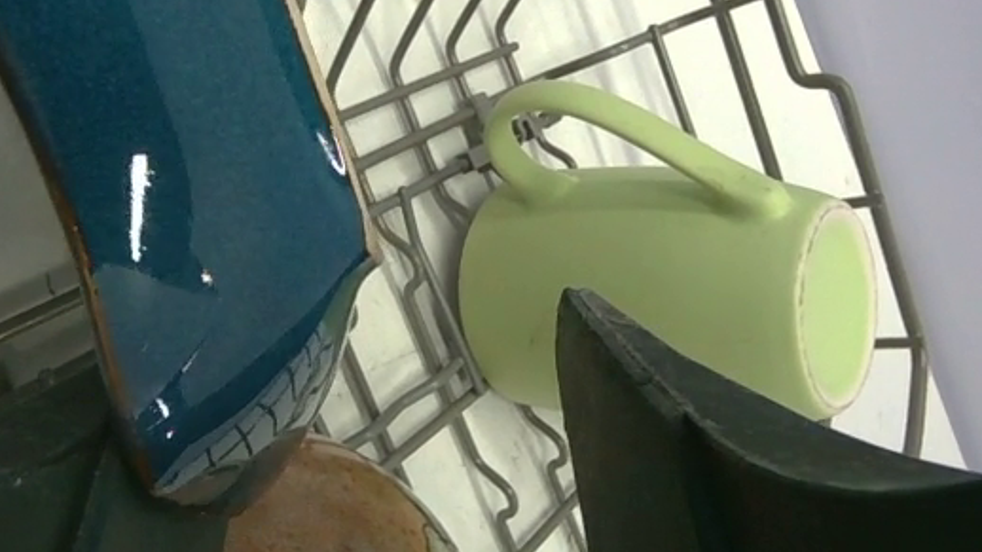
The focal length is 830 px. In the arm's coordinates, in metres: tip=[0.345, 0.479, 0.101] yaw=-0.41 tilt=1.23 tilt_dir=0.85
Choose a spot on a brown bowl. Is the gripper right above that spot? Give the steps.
Brown bowl: pixel (327, 549)
Going straight down, the gripper lands at: (190, 337)
Error right in the image ≈ 0.002 m
Error up in the image ≈ -0.044 m
Image right, in the arm's axes = (cos(yaw), sin(yaw)) = (cos(-0.41), sin(-0.41)) = (0.917, -0.399)
Image up, in the arm's axes = (-sin(yaw), cos(yaw)) = (0.399, 0.917)
Move = error right * image right + error up * image up = 0.002 * (0.917, -0.399) + (-0.044) * (0.399, 0.917) = (-0.016, -0.041) m
Goal = tip + move = (0.345, 0.479) + (-0.016, -0.041) = (0.329, 0.438) m
Distance to move = sqrt((-0.016)^2 + (-0.041)^2) = 0.044 m
Lined up (within 0.02 m)? 0.044 >= 0.02, so no
